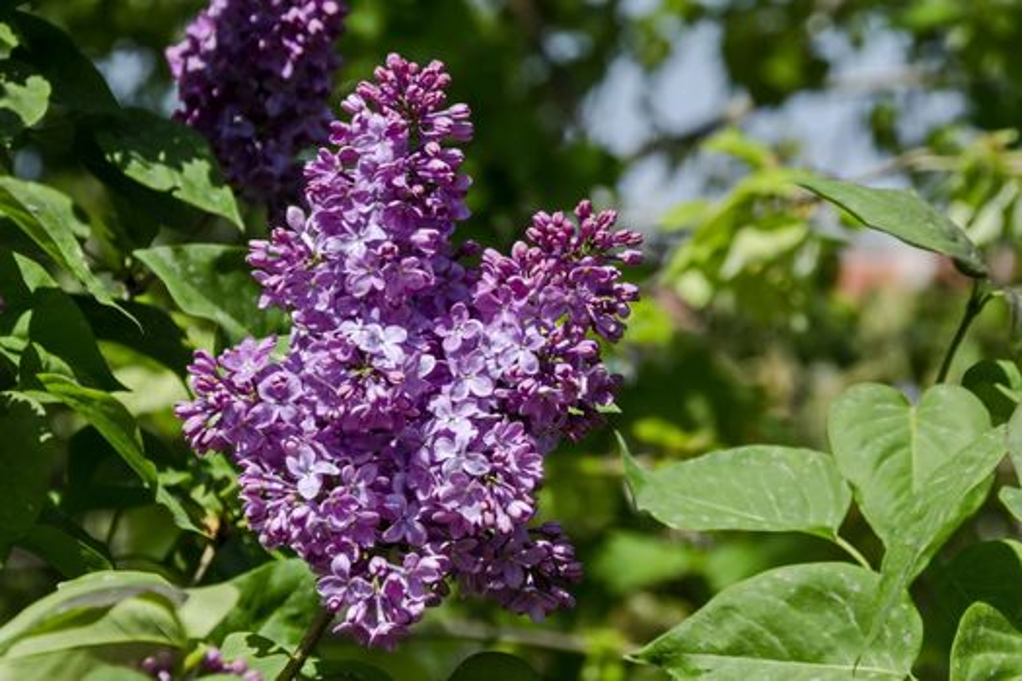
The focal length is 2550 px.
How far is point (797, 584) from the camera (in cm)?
66.6
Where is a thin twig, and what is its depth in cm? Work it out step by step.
Position in the image: (962, 327)
Opposite edges: (937, 382), (982, 283)
Span in pixels = √((982 − 937)² + (382 − 283)²) = 109 px
Real span ≈ 3.3 cm
Depth = focal length × real span / span in pixels = 2550 × 3.3 / 109 = 77.2 cm
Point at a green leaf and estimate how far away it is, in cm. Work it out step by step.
Position in the image: (937, 518)
Opposite edges: (871, 639), (1001, 427)
Span in pixels = √((1001 − 871)² + (639 − 427)²) = 249 px
Real span ≈ 6.1 cm
Depth = focal length × real span / span in pixels = 2550 × 6.1 / 249 = 62.5 cm
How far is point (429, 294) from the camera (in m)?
0.656
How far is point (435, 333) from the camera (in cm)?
64.5
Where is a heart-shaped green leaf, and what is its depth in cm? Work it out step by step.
Position in the image: (744, 491)
Opposite edges: (631, 489), (849, 493)
Span in pixels = √((849 − 631)² + (493 − 489)²) = 218 px
Real span ≈ 6.1 cm
Depth = focal length × real span / span in pixels = 2550 × 6.1 / 218 = 71.4 cm
